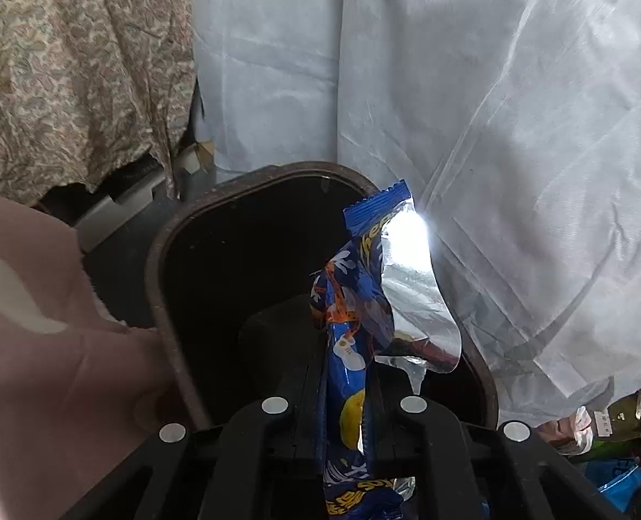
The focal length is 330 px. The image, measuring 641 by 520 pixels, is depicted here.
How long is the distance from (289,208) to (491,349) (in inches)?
9.36

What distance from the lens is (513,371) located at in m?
0.26

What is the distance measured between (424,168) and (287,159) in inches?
8.59

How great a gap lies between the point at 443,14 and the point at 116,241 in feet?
3.10

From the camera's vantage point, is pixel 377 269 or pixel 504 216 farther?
pixel 504 216

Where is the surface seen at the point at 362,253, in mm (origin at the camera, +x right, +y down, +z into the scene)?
(15, -2, 118)

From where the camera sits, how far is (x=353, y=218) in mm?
129

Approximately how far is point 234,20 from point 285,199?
0.22 m

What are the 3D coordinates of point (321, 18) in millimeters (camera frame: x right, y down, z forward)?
(-3, -224, 249)

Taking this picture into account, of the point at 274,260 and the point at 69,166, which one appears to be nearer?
the point at 274,260

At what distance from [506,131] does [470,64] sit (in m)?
0.05

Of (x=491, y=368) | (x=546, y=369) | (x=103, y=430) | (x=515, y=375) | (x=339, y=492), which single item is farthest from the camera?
(x=491, y=368)

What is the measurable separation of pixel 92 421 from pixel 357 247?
0.16 m

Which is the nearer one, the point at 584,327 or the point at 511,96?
the point at 511,96

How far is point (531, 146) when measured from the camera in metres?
0.16

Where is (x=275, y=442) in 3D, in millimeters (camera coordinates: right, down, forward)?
(-11, 43, 71)

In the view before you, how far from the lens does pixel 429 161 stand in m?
0.23

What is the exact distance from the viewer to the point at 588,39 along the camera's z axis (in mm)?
102

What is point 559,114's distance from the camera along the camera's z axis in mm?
137

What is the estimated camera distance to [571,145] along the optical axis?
141 millimetres

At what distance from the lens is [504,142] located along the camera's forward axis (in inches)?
6.68

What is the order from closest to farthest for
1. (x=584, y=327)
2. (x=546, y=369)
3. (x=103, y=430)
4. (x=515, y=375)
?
1. (x=103, y=430)
2. (x=584, y=327)
3. (x=546, y=369)
4. (x=515, y=375)

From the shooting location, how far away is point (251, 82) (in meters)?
0.35
